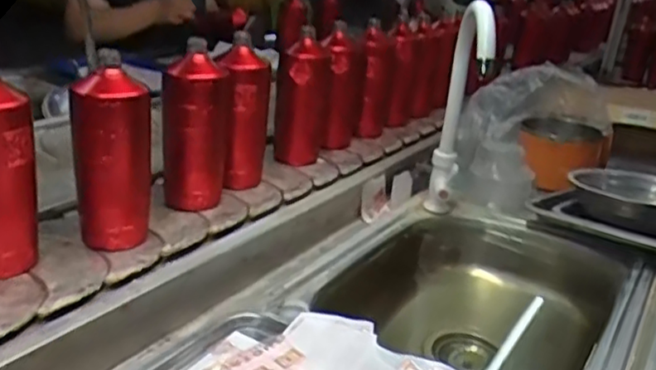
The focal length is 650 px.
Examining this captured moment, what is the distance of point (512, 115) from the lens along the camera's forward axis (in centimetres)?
111.8

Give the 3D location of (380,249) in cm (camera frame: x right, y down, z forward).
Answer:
(7.0, 8.6, 86.9)

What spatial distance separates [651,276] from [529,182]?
0.259m

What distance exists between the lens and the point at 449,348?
0.756 m

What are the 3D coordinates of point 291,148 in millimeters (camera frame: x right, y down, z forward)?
(-57, -58, 1023)

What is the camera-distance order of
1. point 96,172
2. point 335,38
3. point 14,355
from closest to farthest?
1. point 14,355
2. point 96,172
3. point 335,38

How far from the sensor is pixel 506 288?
845 mm

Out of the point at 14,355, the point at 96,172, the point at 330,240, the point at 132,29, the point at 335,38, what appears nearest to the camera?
the point at 14,355

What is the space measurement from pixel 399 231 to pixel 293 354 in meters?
0.346

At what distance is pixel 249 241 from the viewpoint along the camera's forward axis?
0.750 m

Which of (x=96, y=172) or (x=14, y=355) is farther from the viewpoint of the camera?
(x=96, y=172)

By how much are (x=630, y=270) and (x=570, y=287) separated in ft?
0.379

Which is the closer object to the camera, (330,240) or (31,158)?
(31,158)

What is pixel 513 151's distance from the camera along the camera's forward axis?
1021 millimetres

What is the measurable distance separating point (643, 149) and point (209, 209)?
0.991 meters

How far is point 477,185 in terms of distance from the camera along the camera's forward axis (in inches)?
39.03

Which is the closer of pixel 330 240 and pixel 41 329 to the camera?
pixel 41 329

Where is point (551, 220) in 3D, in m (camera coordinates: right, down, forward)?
(0.312, 0.049, 0.908)

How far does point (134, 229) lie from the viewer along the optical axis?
73.9cm

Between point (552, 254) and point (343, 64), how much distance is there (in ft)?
1.457

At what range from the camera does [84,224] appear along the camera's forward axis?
28.85 inches

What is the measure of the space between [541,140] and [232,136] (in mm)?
507

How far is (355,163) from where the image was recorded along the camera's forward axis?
1.063 metres
